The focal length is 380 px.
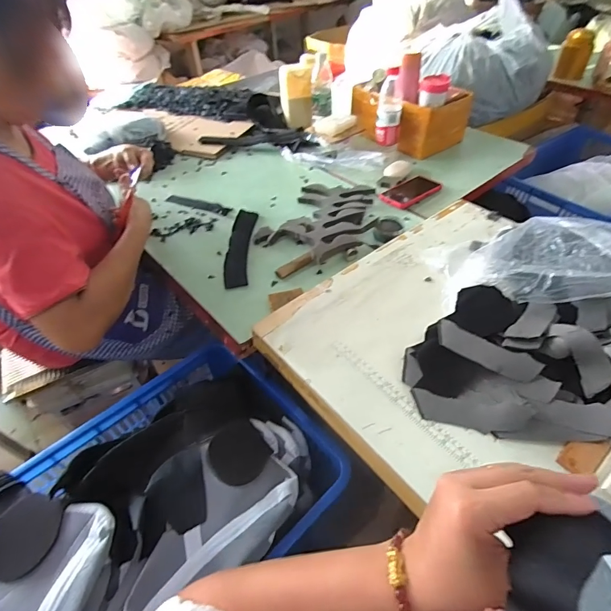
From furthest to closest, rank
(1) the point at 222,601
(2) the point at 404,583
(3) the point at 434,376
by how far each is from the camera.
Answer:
(3) the point at 434,376
(1) the point at 222,601
(2) the point at 404,583

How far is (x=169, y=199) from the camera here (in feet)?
3.315

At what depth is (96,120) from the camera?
4.235ft

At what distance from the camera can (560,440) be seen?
0.453 m

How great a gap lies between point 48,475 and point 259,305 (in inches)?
18.69

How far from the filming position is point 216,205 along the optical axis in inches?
38.11

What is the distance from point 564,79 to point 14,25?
74.37 inches

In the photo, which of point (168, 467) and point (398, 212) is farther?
point (398, 212)

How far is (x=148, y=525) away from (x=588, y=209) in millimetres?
1350

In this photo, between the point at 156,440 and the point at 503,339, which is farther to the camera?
the point at 156,440

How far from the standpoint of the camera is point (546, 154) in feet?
5.297

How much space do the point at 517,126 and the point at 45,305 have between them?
1.907m

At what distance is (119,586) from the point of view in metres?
0.517

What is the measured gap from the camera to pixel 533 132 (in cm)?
170.4

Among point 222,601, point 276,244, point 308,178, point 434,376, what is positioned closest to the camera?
point 222,601

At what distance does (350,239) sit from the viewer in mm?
775

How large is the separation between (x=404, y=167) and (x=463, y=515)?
95.3cm

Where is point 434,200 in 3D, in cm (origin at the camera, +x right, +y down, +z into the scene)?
(34.2, -27.9, 101.7)

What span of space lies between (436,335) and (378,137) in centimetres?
73.5

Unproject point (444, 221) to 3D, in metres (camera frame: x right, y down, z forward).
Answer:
(0.280, -0.171, 0.774)

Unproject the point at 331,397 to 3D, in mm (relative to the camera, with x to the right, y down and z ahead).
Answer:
(34, 122, 507)

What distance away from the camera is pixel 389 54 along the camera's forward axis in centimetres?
155.0

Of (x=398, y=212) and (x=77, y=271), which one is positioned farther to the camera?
(x=398, y=212)
